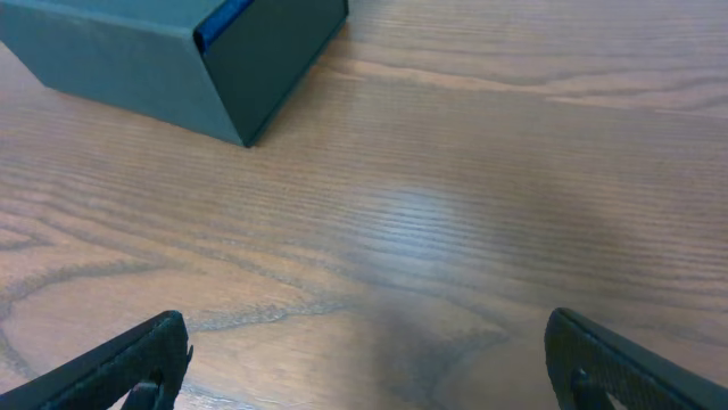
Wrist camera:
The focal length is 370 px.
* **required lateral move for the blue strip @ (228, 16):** Left.
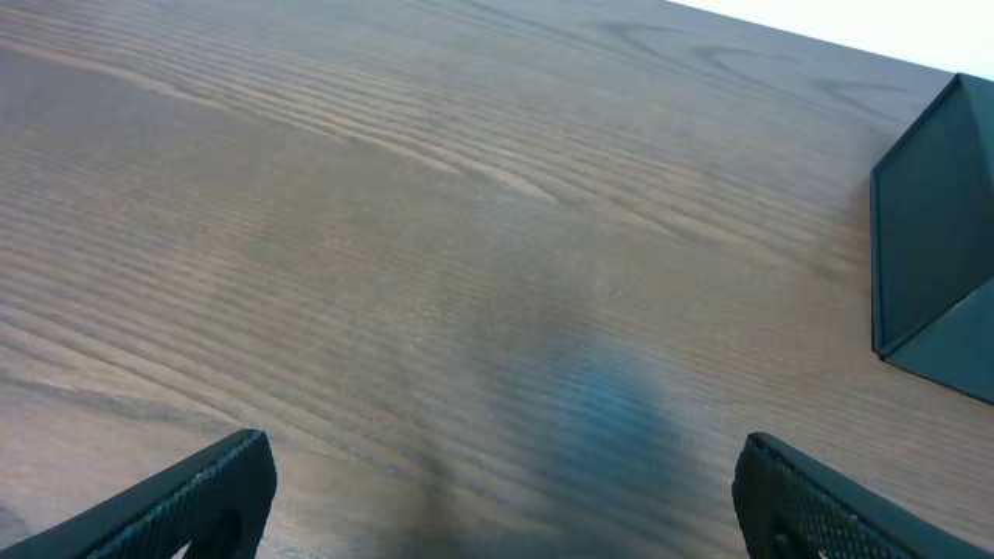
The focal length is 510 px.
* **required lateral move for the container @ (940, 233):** Right.
